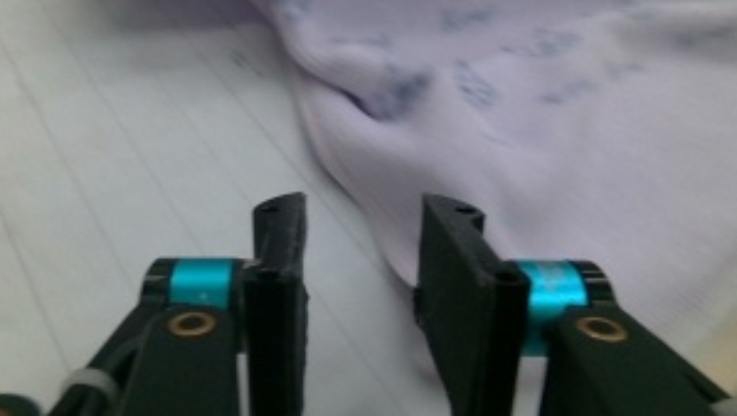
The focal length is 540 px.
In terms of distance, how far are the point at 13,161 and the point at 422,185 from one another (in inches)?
4.46

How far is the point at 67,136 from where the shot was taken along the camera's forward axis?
5.93 inches

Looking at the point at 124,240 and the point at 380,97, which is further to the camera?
the point at 380,97

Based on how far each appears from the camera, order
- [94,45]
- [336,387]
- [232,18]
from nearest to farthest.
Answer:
[336,387]
[94,45]
[232,18]

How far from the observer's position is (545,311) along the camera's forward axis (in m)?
0.080

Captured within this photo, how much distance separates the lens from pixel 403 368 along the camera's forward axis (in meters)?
0.133

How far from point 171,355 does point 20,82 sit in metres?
0.143

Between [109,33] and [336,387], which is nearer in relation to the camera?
[336,387]

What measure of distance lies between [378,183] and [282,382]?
0.078m

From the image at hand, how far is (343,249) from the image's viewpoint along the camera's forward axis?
14.9cm

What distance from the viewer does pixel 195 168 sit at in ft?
0.511

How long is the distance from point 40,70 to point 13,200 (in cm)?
5.6

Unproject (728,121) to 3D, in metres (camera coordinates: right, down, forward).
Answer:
(0.135, -0.033, 0.218)

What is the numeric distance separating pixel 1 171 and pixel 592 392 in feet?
0.492

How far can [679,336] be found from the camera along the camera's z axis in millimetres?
159

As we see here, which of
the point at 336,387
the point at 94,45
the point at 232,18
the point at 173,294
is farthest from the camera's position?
the point at 232,18

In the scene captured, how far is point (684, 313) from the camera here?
0.166 m

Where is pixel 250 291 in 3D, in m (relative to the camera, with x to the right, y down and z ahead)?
(-0.016, 0.011, 0.071)

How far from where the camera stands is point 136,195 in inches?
5.67

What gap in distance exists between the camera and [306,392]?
0.122 meters

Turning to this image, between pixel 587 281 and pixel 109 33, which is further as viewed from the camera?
pixel 109 33

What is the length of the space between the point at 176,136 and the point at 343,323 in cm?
7.9

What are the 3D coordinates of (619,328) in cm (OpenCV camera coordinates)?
(3.3, 1.6, 7.4)
